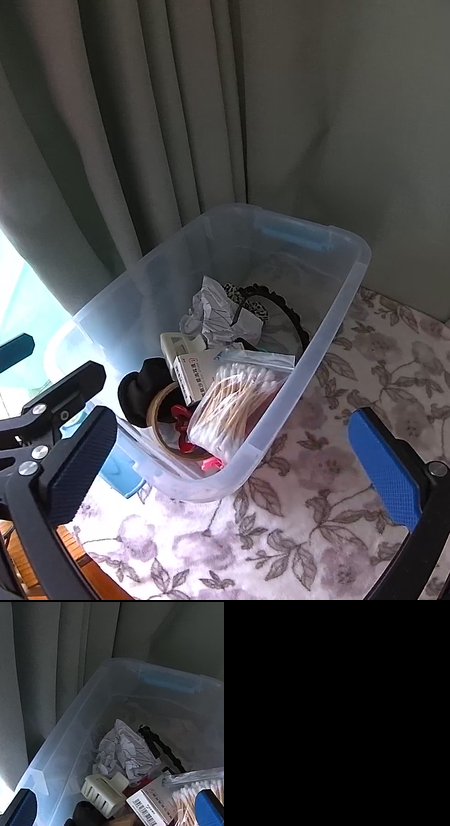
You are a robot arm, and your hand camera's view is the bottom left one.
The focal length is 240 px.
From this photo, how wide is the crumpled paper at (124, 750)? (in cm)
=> Around 7.4 cm.
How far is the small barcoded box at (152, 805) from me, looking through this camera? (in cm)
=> Around 21.1 cm.
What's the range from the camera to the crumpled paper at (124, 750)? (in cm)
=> Around 28.1 cm.
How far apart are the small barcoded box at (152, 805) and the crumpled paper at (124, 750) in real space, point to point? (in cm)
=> Around 8.7 cm.
